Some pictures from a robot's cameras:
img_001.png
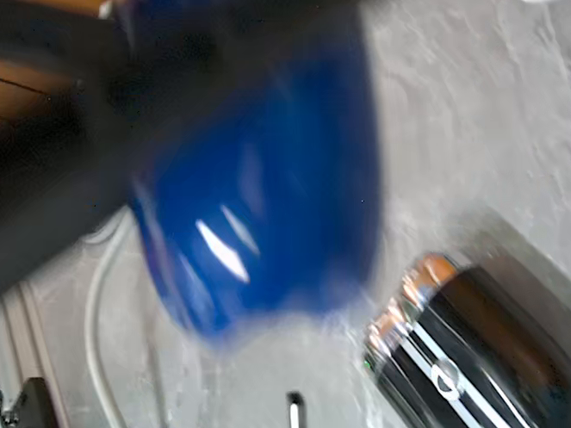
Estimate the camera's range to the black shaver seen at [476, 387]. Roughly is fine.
7 inches
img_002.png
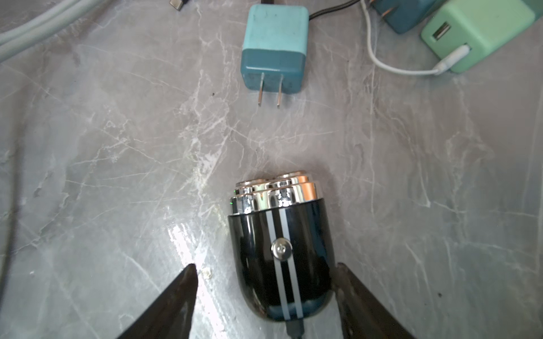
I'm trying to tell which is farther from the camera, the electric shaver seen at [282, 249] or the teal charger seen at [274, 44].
The teal charger
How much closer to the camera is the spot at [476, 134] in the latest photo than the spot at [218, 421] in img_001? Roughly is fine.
7 inches
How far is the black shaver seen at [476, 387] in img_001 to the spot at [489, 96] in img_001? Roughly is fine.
4 inches
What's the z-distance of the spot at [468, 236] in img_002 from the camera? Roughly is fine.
5 inches
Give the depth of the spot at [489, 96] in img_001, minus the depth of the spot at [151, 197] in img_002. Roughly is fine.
4 inches
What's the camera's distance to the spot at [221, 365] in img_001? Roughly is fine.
13 inches
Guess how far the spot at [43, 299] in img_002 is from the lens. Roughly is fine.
5 inches
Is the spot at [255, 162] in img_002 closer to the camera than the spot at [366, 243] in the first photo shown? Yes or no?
No
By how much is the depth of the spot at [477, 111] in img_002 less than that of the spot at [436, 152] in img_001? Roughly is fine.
4 inches
